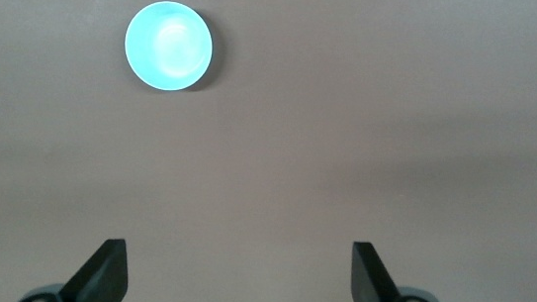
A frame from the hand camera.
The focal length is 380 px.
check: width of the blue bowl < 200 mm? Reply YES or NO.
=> YES
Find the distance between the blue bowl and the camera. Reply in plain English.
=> Its depth is about 555 mm.
